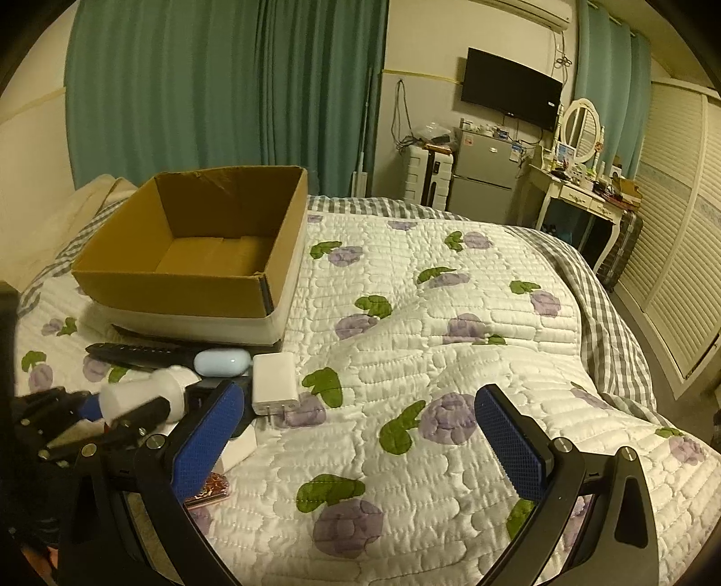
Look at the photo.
Operator: Between the white charger seen at (275, 383) and the fridge seen at (482, 176), how far is it? Measure in centimetres. No need to be exact. Don't use digits.
Robot: one hundred sixty-eight centimetres
Operator: The fridge seen at (482, 176) is how far from the camera? Measure in centimetres. No need to be exact. Don't use digits.
Robot: one hundred forty-three centimetres
Operator: Tell me the distance from the camera to the white charger seen at (275, 383). Measure in centimetres. No need to be exact. Don't use digits.
Robot: twenty-two centimetres
Operator: Please estimate how far the floral quilt seen at (450, 315) lies from the dressing table seen at (577, 189). Measure in centimetres. No need to be exact. Don't use digits.
Robot: one hundred seventy-five centimetres
Operator: From where this photo was taken, how far away is the floral quilt seen at (450, 315)? Measure in centimetres. No need to be exact. Don't use digits.
Robot: twenty-five centimetres
Operator: What is the Euclidean distance between pixel (486, 262) and pixel (578, 425)? Measure in centimetres. No need to be exact. Don't use digits.
Robot: twenty-five centimetres
Operator: Give me the direct distance from pixel (226, 101) to pixel (381, 97). Measure in centimetres. No need to be exact. Don't use digits.
Robot: one hundred five centimetres
